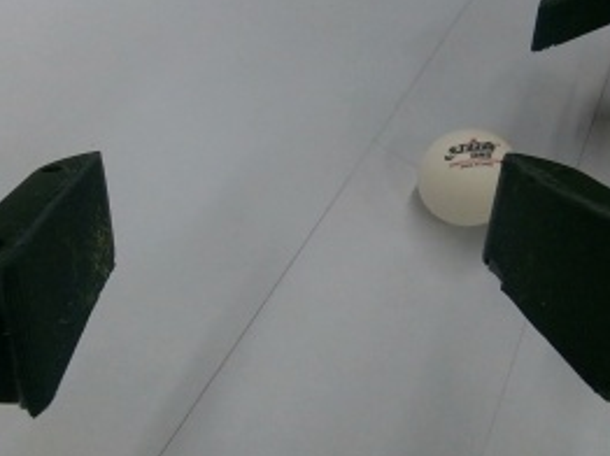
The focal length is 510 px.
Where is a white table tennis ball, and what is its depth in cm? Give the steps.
Location: (462, 161)
Edge pixels: (447, 219), (472, 130)
Apparent size = sqrt((472 - 447)^2 + (219 - 130)^2) = 92 px
Physical size: about 3.7 cm
Distance from the camera = focal length * physical size / apparent size = 510 * 3.7 / 92 = 20.5 cm
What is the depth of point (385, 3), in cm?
30.2
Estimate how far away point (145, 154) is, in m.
0.213
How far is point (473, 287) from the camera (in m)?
0.208
